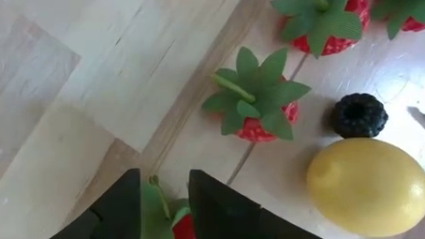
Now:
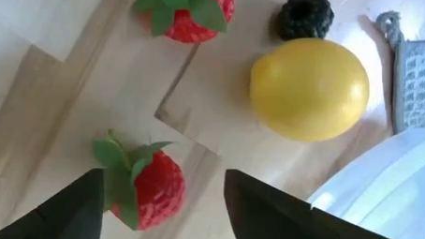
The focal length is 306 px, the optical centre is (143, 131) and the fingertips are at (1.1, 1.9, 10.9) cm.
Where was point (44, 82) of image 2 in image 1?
[123, 168]
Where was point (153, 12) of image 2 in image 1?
[225, 116]
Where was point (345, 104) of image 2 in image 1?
[407, 206]
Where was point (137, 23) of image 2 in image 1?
[204, 119]
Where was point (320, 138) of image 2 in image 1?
[380, 234]
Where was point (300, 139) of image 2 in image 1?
[357, 232]
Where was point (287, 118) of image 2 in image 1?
[345, 210]
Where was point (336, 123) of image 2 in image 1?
[398, 223]
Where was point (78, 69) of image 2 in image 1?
[153, 158]
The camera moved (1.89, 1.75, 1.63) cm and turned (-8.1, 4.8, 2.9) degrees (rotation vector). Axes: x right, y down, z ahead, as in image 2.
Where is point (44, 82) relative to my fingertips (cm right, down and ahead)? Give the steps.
Same point in image 1: (123, 168)
Lens distortion: small
Corrected for the turn = (123, 168) rotated by (8.1, -4.8, -2.9) degrees = (98, 126)
Disparity in x = 98 − 44 = 54 px
Pixels from centre = 98 − 143 = -45 px
Depth = (focal length × move right − pixels from centre × move ahead) ÷ disparity = (306 × 1.89 − (-45) × 1.63) ÷ 54 = (578.34 − (-73.35)) ÷ 54 = 651.69 ÷ 54 = 12.1 cm
Right of the camera = (x − centre x) × depth ÷ focal length = (44 − 143) × 12.1 ÷ 306 = -3.9 cm
Down from the camera = (y − centre y) × depth ÷ focal length = (82 − 131) × 12.1 ÷ 306 = -1.9 cm
Offset = (right, down, depth) − fingertips = (-3.9, -1.9, 12.1) − (1.1, 1.9, 10.9) = (-5.0, -3.8, 1.2) cm
Is that point where the fingertips would close? no
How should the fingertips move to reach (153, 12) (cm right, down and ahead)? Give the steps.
Same point in image 1: (225, 116)
Lens distortion: small
Corrected for the turn = (225, 116) rotated by (8.1, -4.8, -2.9) degrees = (197, 69)
Disparity in y = 69 − 12 = 57 px
Pixels from centre = 69 − 131 = -62 px
Depth = (focal length × move down − pixels from centre × move ahead) ÷ disparity = (306 × 1.75 − (-62) × 1.63) ÷ 57 = (535.5 − (-101.06)) ÷ 57 = 636.56 ÷ 57 = 11.2 cm
Right of the camera = (x − centre x) × depth ÷ focal length = (153 − 143) × 11.2 ÷ 306 = 0.4 cm
Down from the camera = (y − centre y) × depth ÷ focal length = (12 − 131) × 11.2 ÷ 306 = -4.4 cm
Offset = (right, down, depth) − fingertips = (0.4, -4.4, 11.2) − (1.1, 1.9, 10.9) = (-0.7, -6.3, 0.3) cm
Is that point where the fingertips would close? no
